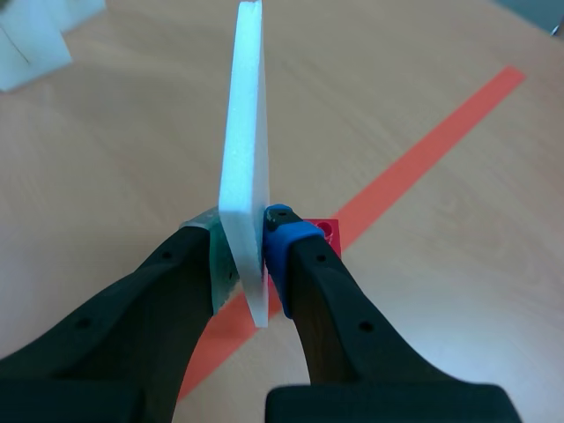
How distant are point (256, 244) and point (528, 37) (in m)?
0.442

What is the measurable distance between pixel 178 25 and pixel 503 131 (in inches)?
11.34

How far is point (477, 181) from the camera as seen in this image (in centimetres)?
25.3

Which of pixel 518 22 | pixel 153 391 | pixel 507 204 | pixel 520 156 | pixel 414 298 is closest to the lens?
pixel 153 391

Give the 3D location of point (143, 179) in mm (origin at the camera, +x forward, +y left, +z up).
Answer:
(208, 87, 19)

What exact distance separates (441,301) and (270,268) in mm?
134

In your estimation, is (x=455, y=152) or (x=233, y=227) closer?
(x=233, y=227)

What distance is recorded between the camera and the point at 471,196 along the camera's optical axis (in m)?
0.244

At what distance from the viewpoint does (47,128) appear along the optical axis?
0.215m

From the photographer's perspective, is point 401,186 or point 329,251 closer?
point 329,251

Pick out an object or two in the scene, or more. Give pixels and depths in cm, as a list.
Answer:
- card [242, 124]: 8.8 cm

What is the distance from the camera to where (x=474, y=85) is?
12.38 inches

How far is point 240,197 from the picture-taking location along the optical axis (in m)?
0.079

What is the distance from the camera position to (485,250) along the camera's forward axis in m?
0.223

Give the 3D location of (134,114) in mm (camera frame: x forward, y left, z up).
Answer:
(232, 104, 65)

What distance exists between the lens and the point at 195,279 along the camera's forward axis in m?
0.096

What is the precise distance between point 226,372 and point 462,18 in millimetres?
421

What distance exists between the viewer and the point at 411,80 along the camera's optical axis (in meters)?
0.302
